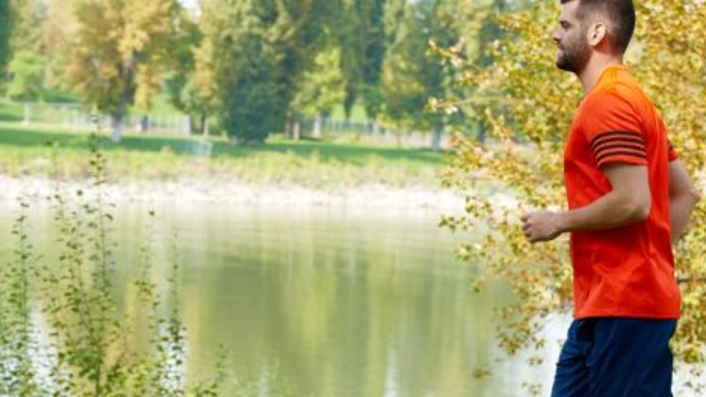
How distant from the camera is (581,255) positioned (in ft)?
18.4

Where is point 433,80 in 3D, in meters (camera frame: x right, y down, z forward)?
(3.33, -4.89, 76.62)

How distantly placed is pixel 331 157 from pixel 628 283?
65417 millimetres

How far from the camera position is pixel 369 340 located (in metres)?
31.1

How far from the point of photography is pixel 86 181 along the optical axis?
195 ft

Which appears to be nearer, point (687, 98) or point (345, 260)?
point (687, 98)

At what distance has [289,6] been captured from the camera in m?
72.6

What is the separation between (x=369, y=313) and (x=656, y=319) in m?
29.0

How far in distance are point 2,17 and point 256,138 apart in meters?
13.0

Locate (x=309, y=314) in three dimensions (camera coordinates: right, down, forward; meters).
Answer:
(-0.79, 2.11, 33.24)

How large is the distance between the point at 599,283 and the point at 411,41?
71.9m

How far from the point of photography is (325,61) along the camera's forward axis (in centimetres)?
7458

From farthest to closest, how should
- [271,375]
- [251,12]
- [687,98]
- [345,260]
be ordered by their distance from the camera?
[251,12] → [345,260] → [271,375] → [687,98]

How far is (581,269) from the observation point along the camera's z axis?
5.62 metres

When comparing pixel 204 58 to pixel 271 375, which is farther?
pixel 204 58

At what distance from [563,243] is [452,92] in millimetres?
60196

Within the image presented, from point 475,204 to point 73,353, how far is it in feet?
16.6

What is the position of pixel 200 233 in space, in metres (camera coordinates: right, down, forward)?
(-4.06, 0.93, 48.91)

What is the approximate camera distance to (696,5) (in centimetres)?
1555

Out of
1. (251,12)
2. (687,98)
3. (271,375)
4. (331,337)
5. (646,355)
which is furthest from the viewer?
(251,12)

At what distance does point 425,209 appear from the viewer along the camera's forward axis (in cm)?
6570

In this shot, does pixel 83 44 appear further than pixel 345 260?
Yes

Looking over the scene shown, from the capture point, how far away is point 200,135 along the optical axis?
77469 millimetres
